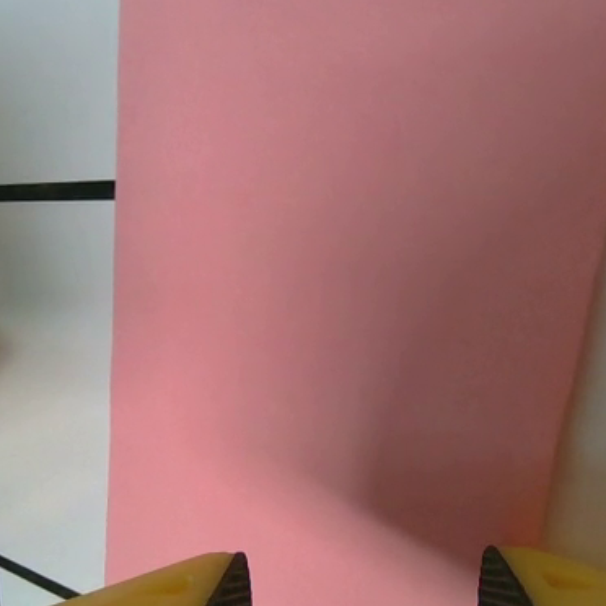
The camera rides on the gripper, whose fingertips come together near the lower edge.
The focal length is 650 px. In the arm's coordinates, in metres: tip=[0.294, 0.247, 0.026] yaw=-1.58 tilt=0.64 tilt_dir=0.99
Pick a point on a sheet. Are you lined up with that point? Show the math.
Sheet: pixel (368, 241)
Where the gripper would land if lowered straight down: (415, 542)
Offset right in the picture: about -0.006 m
Offset up in the picture: about 0.049 m
Picture right, in the arm's axes = (cos(yaw), sin(yaw)) = (cos(-1.58), sin(-1.58)) = (-0.009, -1.000)
Picture up, in the arm's axes = (-sin(yaw), cos(yaw)) = (1.000, -0.009)
Move = offset right * picture right + offset up * picture up = -0.006 * (-0.009, -1.000) + 0.049 * (1.000, -0.009) = (0.049, 0.006) m
Goal = tip + move = (0.294, 0.247) + (0.049, 0.006) = (0.343, 0.253) m
Length of the move = sqrt(0.049^2 + 0.006^2) = 0.049 m
Lined up (within 0.02 m)? 0.049 >= 0.02, so no
